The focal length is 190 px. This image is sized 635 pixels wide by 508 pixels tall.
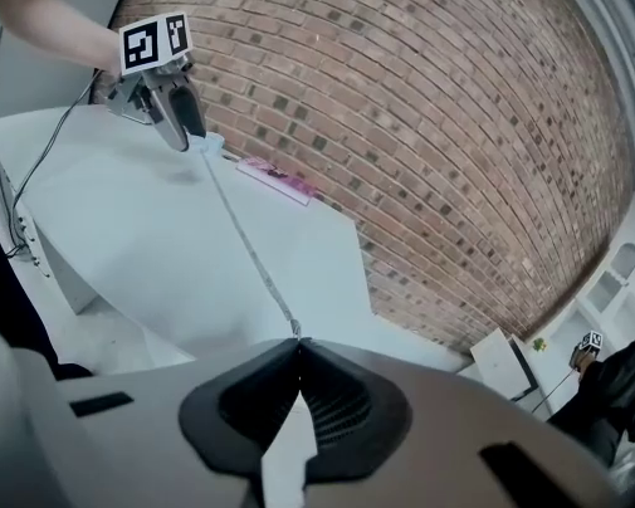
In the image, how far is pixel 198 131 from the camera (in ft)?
0.816

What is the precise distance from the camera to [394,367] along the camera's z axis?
69mm

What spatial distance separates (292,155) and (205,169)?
0.311m

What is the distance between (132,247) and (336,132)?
62.7 centimetres

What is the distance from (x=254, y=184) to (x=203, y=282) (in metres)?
0.365

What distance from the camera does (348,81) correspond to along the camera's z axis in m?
0.470

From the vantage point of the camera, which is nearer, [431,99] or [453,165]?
[431,99]

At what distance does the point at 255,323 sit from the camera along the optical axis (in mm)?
199

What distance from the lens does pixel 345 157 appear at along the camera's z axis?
0.606m

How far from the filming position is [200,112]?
9.33 inches

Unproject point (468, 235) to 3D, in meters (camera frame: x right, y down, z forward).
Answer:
(0.659, -0.073, 0.721)

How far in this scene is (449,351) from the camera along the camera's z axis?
1.157 m

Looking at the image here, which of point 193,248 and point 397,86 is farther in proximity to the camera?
point 397,86

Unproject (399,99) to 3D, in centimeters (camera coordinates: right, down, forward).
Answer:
(27.3, -48.9, 48.8)

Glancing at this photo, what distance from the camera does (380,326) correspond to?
1.044m

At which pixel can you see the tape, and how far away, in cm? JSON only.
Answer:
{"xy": [243, 237], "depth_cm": 29.7}

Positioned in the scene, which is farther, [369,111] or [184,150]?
[369,111]

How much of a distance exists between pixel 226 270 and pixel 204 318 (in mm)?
75
